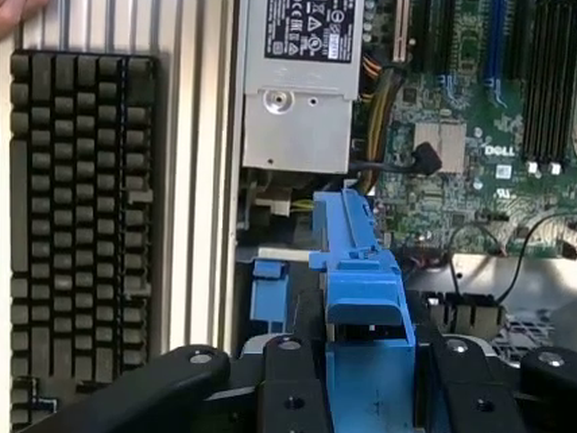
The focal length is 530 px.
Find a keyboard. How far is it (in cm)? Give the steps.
Pixel: (81, 105)
Edge pixels: (12, 241), (151, 241)
Span in the image = 151 − 12 = 139 px
Real span ≈ 11.8 cm
Distance from the camera = focal length × real span / span in the image = 530 × 11.8 / 139 = 45.0 cm
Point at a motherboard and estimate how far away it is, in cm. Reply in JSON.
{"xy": [560, 91], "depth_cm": 45.8}
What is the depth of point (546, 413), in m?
0.100
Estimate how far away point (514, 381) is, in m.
0.106
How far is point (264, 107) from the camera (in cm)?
31.1
